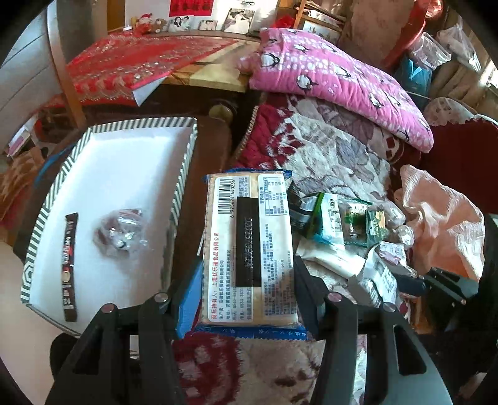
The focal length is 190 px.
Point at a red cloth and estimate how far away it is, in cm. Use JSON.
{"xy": [137, 62], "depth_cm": 49.0}
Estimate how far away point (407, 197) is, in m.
0.328
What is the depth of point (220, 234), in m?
0.117
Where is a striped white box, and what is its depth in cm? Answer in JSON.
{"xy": [184, 174], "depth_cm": 23.3}
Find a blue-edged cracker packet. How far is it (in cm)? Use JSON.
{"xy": [247, 249], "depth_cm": 11.3}
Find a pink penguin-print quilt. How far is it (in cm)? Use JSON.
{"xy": [336, 78], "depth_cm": 34.0}
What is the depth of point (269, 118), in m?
0.368
